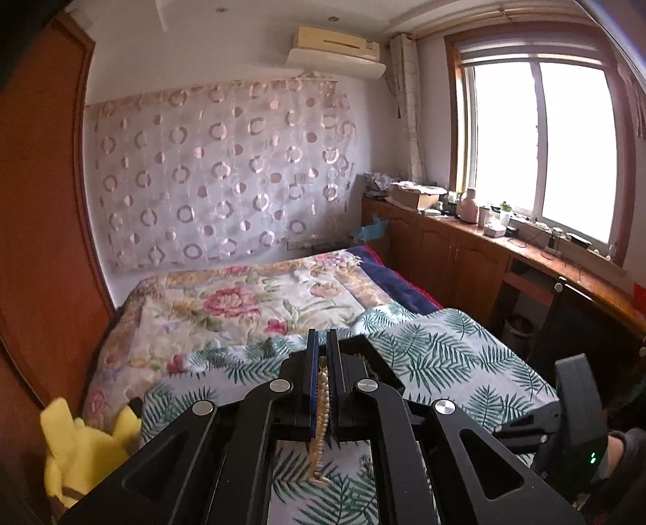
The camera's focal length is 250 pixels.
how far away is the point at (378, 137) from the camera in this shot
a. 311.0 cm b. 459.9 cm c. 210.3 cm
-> c
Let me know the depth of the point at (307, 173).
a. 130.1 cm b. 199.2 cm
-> b
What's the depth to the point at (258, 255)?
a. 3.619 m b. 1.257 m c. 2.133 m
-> c
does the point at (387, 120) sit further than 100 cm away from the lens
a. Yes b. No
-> a
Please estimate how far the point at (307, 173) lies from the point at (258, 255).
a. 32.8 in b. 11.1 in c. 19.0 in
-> a
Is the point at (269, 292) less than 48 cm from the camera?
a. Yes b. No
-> b
